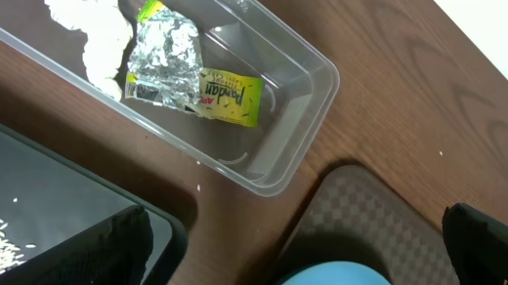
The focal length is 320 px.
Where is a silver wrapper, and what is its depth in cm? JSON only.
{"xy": [166, 56], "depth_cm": 29.7}
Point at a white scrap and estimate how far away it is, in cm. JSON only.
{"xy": [83, 10], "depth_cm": 27.1}
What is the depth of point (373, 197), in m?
0.40
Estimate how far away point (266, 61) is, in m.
0.34
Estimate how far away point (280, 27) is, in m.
0.28
